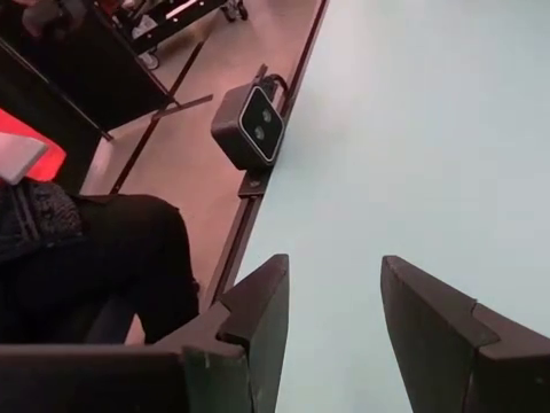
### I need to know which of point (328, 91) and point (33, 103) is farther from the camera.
Point (33, 103)

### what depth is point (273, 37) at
2.23 meters

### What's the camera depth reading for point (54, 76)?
2.10 meters

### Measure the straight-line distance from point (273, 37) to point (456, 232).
2.29 meters

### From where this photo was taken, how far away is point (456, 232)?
0.19 meters

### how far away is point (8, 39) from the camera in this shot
1.94 meters

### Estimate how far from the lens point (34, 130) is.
1.97 meters

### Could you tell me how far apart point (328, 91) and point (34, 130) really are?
2.11 meters

